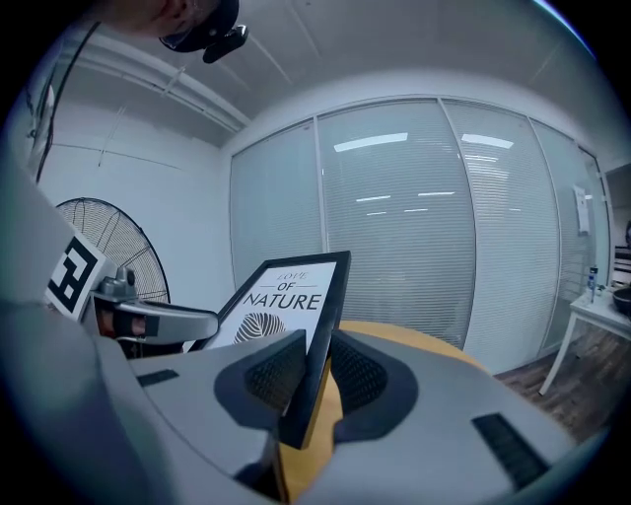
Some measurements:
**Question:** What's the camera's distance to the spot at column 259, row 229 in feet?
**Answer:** 4.5

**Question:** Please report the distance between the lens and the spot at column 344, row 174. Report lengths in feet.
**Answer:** 3.4

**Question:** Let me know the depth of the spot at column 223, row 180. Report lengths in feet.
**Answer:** 5.0

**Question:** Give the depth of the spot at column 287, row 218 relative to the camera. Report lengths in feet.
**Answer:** 4.1

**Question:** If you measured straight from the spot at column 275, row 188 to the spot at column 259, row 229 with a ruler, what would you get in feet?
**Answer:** 1.3

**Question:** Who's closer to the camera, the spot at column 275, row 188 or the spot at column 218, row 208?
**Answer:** spot at column 275, row 188

